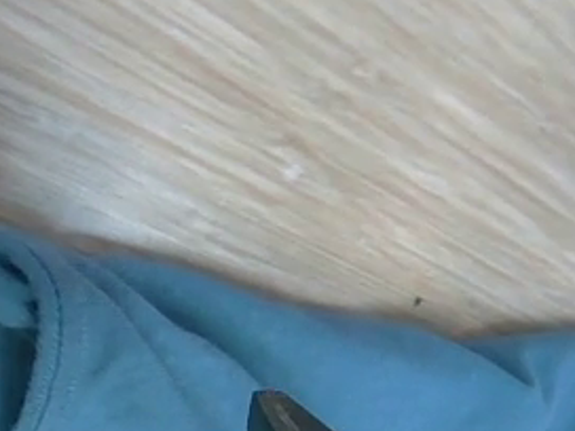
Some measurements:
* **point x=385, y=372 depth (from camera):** 25.6 cm
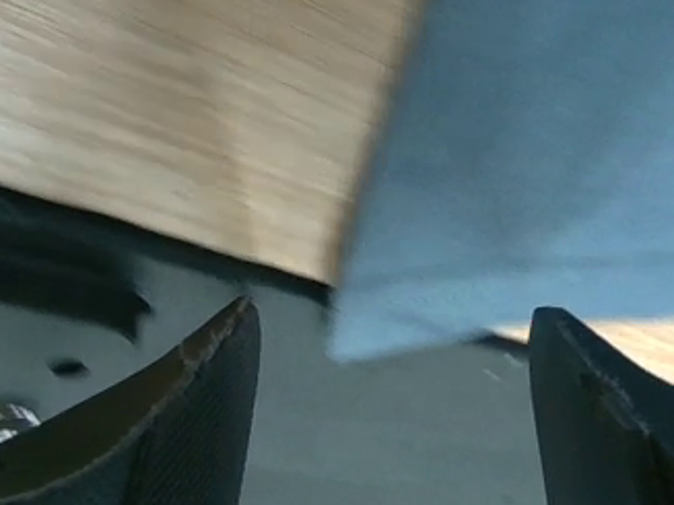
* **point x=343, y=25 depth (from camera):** 10.9 cm
